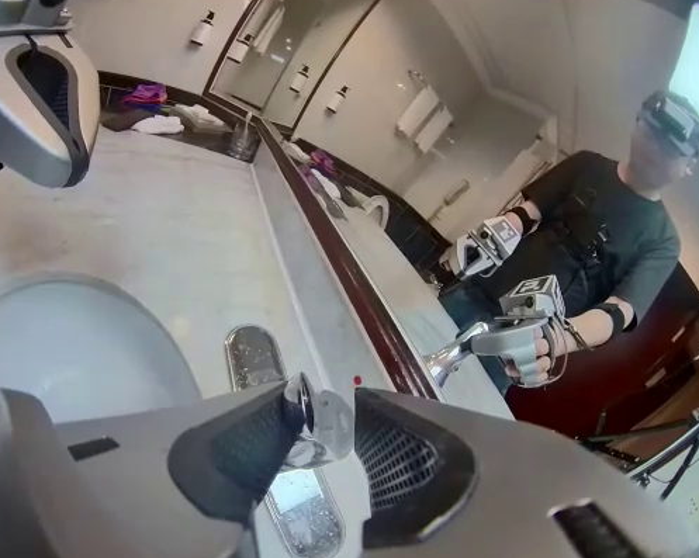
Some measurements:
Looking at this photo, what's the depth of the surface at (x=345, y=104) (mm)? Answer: I'd estimate 1054 mm.
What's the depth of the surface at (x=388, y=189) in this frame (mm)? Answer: The depth is 1693 mm.
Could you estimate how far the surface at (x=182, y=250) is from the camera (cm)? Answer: The surface at (x=182, y=250) sits about 26.2 cm away.
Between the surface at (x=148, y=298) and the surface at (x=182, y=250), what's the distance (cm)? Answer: Somewhere around 10.0 cm.
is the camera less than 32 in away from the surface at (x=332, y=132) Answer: No.
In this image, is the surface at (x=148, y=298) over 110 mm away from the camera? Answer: Yes.
